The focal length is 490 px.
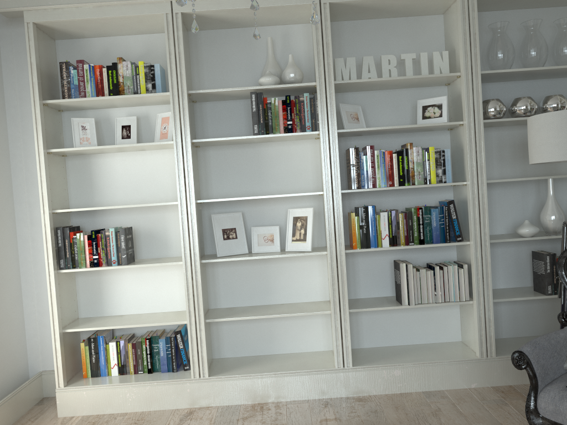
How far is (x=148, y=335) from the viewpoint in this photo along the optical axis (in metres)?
3.48

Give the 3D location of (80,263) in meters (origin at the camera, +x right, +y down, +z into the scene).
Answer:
(-1.38, 0.35, 3.35)

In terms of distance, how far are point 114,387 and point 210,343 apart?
708 millimetres

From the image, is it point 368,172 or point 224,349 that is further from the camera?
point 224,349

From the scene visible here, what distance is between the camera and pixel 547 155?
106 inches

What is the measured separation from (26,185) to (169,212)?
108 centimetres

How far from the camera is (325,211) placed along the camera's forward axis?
3269 millimetres

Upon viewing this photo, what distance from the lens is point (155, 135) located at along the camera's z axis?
3.46 metres

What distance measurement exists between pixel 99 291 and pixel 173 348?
0.73m

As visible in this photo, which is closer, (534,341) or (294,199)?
(534,341)

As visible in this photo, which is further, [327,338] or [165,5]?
[327,338]

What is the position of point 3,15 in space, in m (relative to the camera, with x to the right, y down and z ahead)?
(-2.04, -1.43, 3.57)

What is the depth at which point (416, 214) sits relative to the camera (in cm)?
337

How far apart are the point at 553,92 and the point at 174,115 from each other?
2.76m

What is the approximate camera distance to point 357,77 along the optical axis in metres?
3.62

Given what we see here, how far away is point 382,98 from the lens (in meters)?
3.63

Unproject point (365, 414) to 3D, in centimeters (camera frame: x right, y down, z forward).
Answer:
(51, 125, 304)

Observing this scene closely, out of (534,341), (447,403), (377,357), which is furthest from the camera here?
(377,357)

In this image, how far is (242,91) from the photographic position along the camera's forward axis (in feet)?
10.9

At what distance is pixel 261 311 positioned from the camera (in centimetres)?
348

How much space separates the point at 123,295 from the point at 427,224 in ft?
7.42

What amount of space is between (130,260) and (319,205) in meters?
1.41

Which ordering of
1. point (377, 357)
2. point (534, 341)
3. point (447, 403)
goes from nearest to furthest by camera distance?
point (534, 341) < point (447, 403) < point (377, 357)
